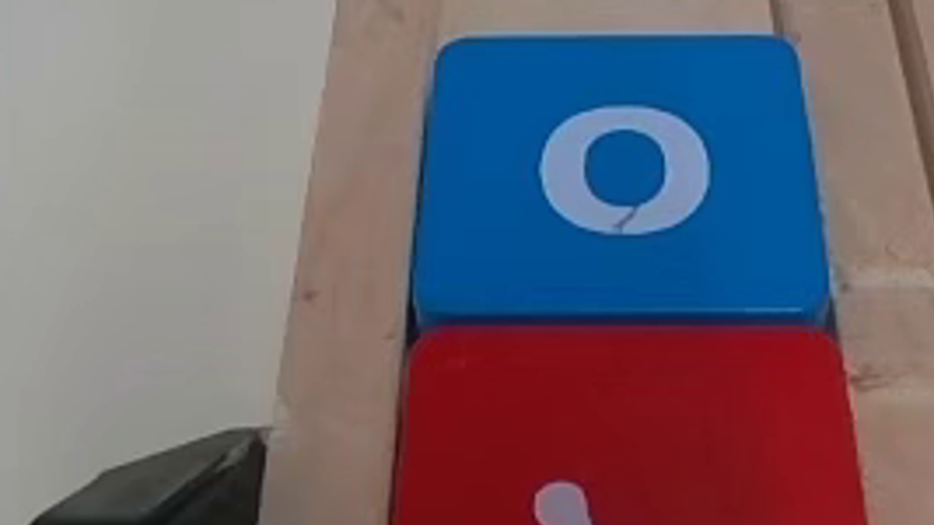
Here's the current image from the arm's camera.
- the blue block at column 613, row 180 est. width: 3.1 cm
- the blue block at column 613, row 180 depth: 10.9 cm
